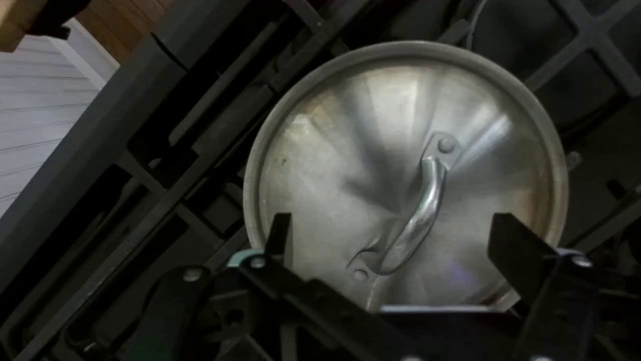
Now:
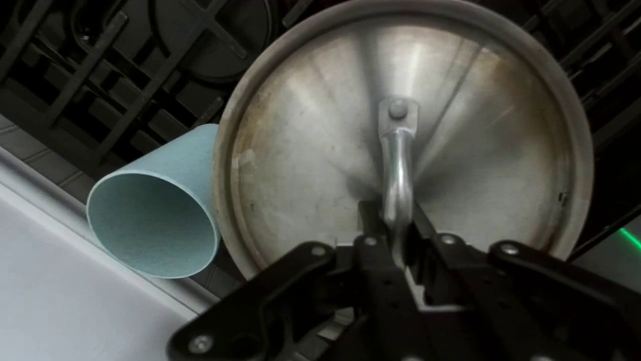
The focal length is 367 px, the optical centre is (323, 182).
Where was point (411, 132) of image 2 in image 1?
moved
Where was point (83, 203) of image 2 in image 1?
out of view
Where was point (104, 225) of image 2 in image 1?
out of view
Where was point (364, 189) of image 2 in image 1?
moved
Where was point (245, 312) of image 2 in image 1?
on the gripper
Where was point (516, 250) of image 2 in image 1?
on the gripper
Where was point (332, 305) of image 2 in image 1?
on the gripper
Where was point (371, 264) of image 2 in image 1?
on the gripper
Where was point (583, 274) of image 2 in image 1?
on the gripper
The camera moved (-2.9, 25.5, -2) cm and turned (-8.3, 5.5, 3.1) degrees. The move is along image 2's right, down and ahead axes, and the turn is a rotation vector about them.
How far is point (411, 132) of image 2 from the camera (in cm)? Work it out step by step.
Match in image 1: it moved, so can't triangulate
Estimated depth ~ 16.3 cm
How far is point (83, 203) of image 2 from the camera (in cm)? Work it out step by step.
Match in image 1: out of view, so can't triangulate
Estimated depth ~ 42.9 cm
